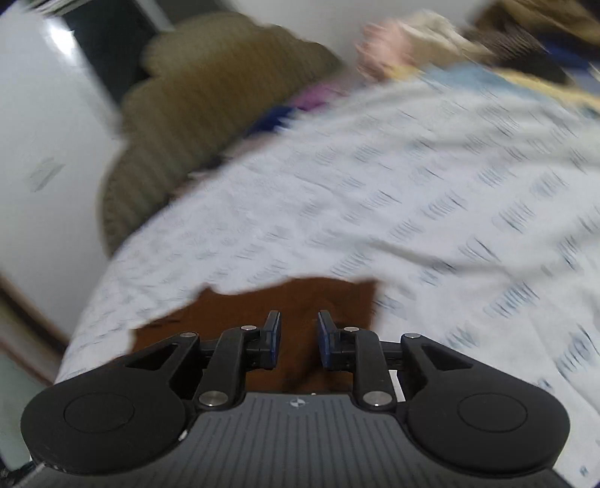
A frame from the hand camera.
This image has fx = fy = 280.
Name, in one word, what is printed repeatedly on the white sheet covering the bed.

Text

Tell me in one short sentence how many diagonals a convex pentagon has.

A convex pentagon has five diagonals.

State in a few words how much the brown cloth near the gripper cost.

Can't tell from the photo.

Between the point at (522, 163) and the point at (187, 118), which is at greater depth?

the point at (187, 118)

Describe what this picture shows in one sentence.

A black two-fingered gripper is over a piece of brown cloth on a bed with a white printed sheet, with a scalloped headboard and a pile of assorted fabrics in the background.

